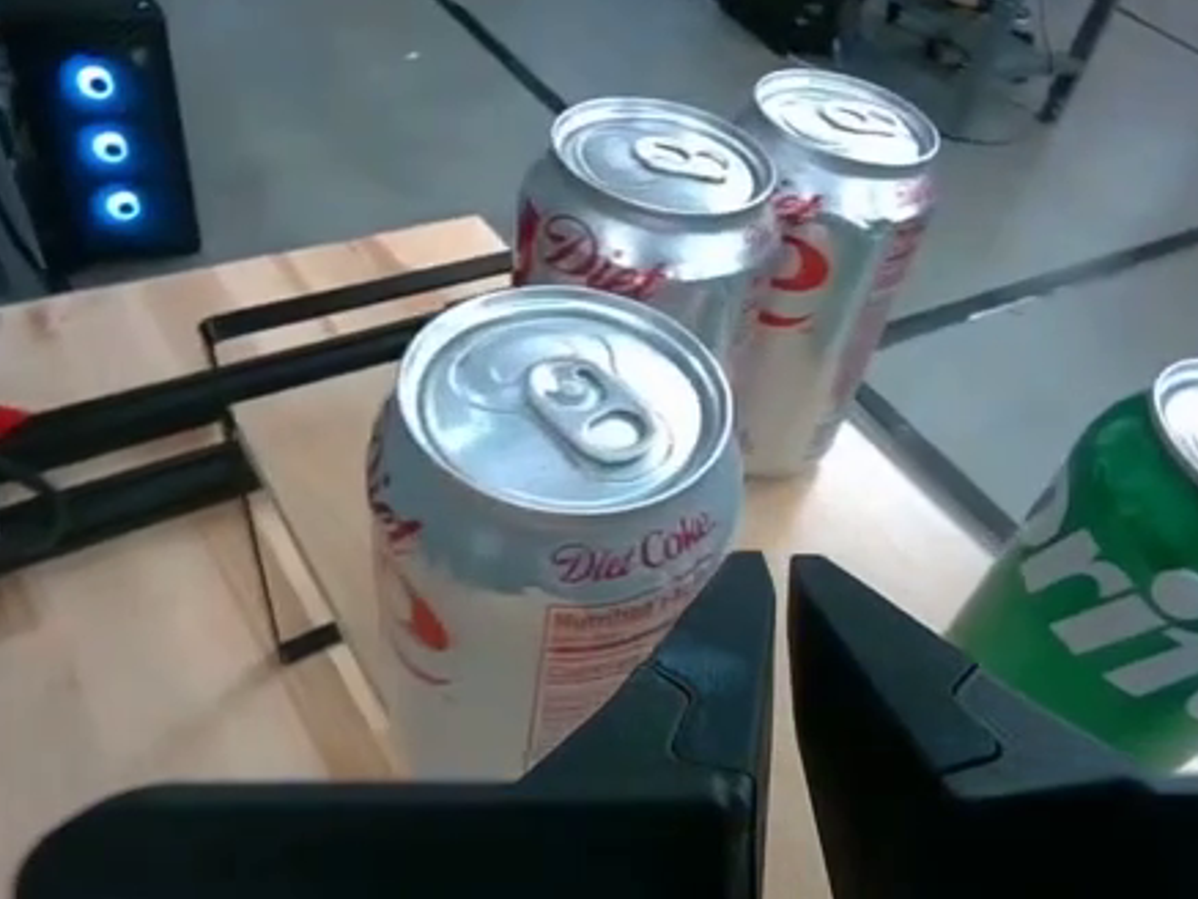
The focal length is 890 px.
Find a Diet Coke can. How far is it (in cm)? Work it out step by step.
Pixel: (560, 522)
Edge pixels: (374, 522), (732, 549)
Size in the image = √((732 − 374)² + (549 − 522)²) = 359 px
Physical size ≈ 5.8 cm
Depth = focal length × physical size ÷ size in the image = 890 × 5.8 ÷ 359 = 14.4 cm
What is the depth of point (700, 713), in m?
0.066
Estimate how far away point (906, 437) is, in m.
1.854
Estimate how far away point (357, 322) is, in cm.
53.8
